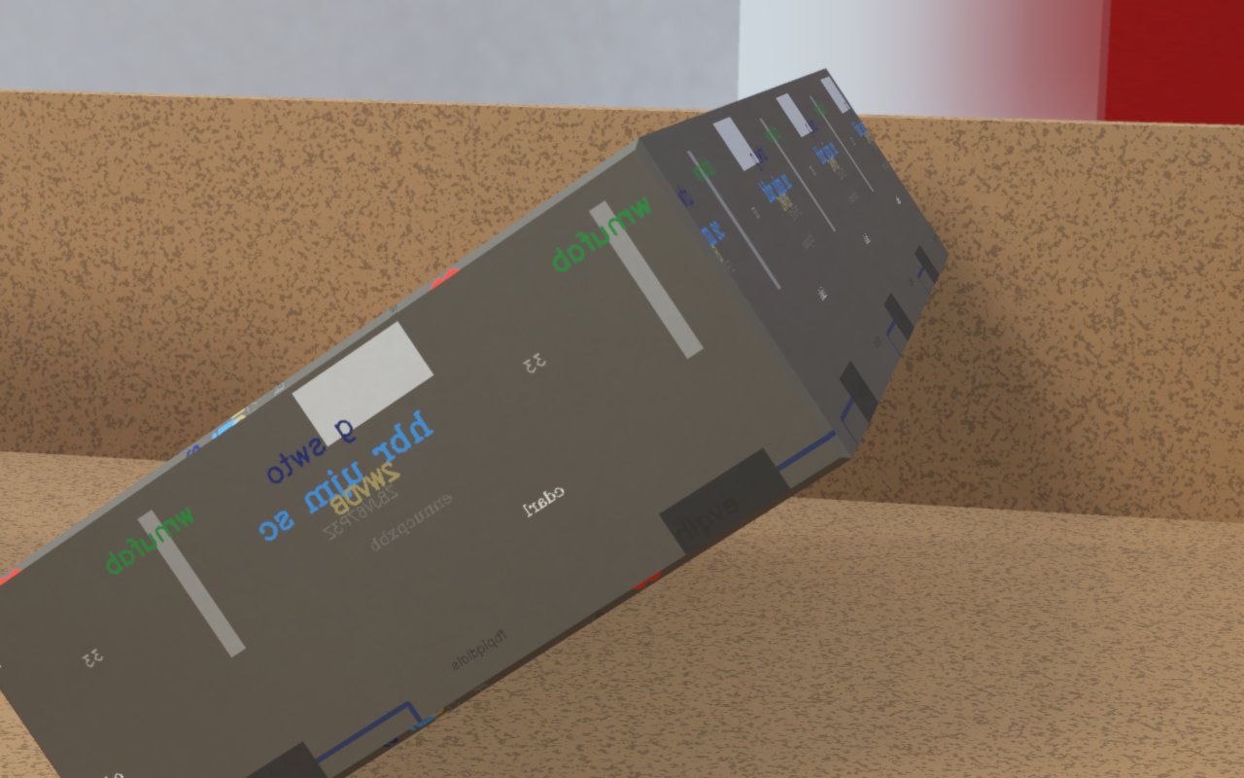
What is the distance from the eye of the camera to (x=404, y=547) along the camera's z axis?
24.1 centimetres

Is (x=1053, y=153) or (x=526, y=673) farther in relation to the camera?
(x=1053, y=153)

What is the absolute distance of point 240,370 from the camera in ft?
1.54

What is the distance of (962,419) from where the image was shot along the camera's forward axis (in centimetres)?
44.5

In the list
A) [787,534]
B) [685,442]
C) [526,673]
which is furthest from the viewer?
[787,534]

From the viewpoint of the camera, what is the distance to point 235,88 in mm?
4223

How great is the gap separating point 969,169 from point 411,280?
0.11 meters

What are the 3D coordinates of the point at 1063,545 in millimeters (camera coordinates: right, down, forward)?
(77, 27, 420)

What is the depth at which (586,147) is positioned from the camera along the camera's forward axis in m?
0.45

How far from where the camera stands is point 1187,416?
0.44m

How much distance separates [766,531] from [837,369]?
0.580ft

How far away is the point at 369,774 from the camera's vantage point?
29.5 centimetres

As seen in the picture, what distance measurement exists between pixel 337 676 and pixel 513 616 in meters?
0.02

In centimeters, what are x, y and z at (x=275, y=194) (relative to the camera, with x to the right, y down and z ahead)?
(-6.7, -3.7, 46.3)

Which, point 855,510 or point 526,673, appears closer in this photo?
point 526,673

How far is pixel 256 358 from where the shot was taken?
0.47m

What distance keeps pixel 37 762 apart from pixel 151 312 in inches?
7.33

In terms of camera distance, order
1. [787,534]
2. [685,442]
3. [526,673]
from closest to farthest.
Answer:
[685,442]
[526,673]
[787,534]

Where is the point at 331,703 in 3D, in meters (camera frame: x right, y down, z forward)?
(-0.030, 0.032, 0.245)

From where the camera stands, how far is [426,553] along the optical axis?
0.24 meters

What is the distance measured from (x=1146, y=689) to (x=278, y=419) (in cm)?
14.9

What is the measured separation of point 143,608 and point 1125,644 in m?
0.17

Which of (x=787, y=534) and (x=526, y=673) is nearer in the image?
(x=526, y=673)
